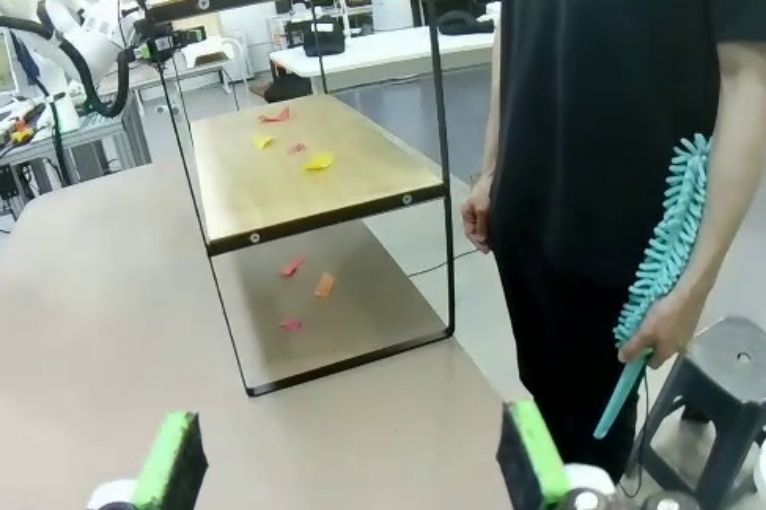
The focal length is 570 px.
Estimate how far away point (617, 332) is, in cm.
63.7
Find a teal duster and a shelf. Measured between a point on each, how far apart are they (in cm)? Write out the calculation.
Teal duster: at (662, 251), depth ≈ 57.5 cm
Shelf: at (288, 180), depth ≈ 52.8 cm
Offset in the image plane ≈ 43.2 cm
Depth offset = 57.5 - 52.8 = 4.7 cm
Distance = √(offset in the image plane² + depth offset²) = √(43.2² + 4.7²) = 43.5 cm
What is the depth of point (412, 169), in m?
0.51
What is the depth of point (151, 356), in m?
0.59
